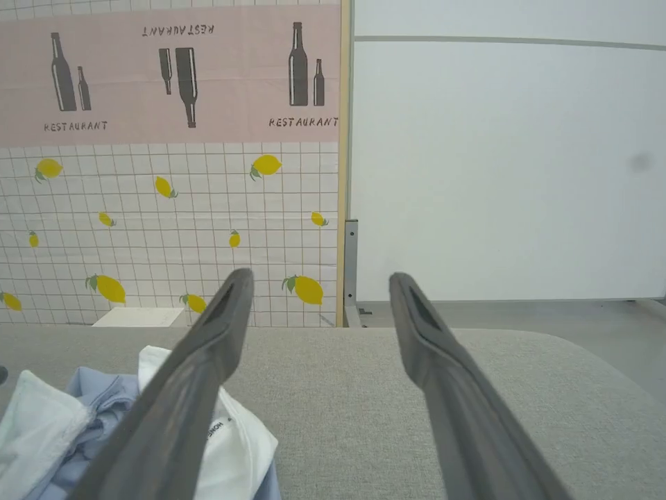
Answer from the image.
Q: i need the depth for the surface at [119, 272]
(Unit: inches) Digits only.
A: 37.5
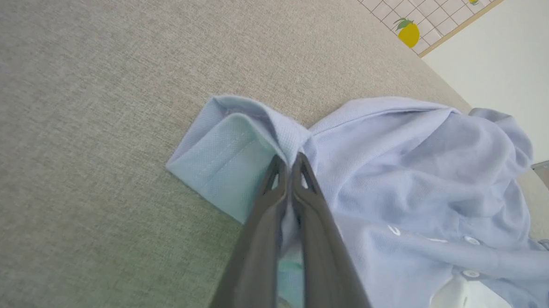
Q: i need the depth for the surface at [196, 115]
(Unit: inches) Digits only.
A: 5.4
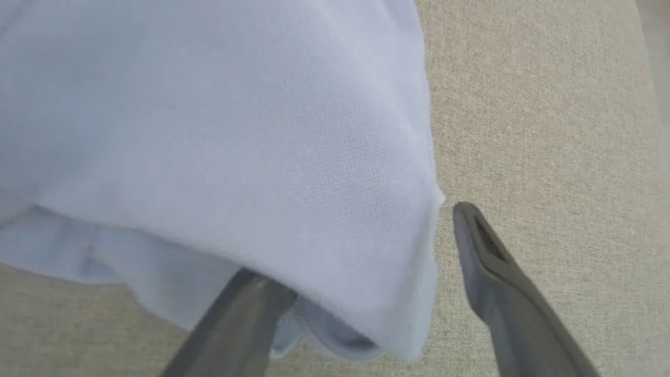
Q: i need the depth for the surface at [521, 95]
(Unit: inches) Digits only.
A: 7.4
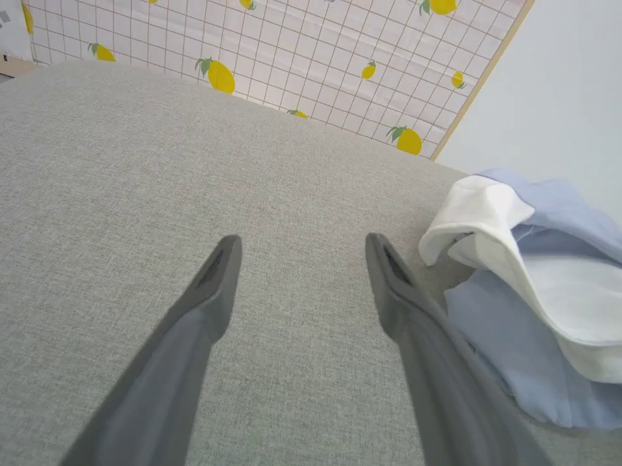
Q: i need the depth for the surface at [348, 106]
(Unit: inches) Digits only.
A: 35.7
